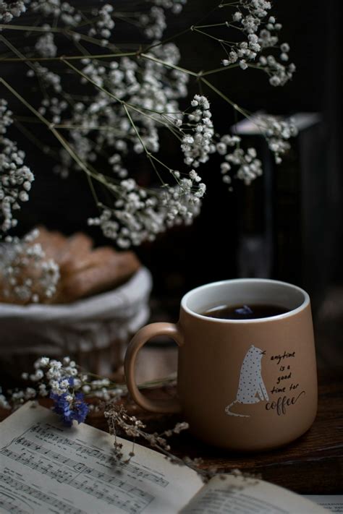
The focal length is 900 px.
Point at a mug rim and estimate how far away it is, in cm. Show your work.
Pixel: (252, 320)
Edge pixels: (181, 301), (308, 300)
Span in pixels = √((308 - 181)² + (301 - 300)²) = 127 px
True span ≈ 8.2 cm
Distance = focal length · true span / span in pixels = 900 · 8.2 / 127 = 58.1 cm
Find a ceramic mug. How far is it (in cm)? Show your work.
Pixel: (239, 366)
Edge pixels: (142, 327), (316, 398)
Span in pixels = √((316 - 142)² + (398 - 327)²) = 188 px
True span ≈ 12.0 cm
Distance = focal length · true span / span in pixels = 900 · 12.0 / 188 = 57.4 cm
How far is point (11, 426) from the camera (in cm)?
60.9
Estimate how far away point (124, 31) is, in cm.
76.3
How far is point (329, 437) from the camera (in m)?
0.602
